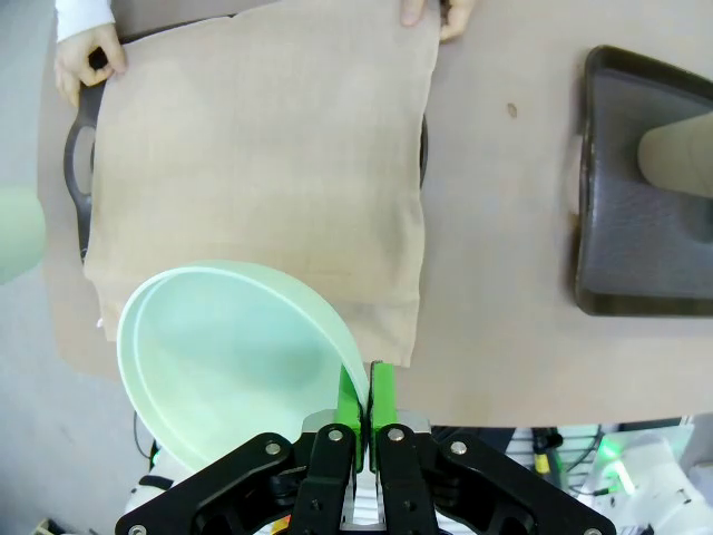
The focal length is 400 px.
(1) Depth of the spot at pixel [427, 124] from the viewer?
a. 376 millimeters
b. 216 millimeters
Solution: a
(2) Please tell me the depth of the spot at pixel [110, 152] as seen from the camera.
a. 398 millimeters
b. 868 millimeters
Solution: a
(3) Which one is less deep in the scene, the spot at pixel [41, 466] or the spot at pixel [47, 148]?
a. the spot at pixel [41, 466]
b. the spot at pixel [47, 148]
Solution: b
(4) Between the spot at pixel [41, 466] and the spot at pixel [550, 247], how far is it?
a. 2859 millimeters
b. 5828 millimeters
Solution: a
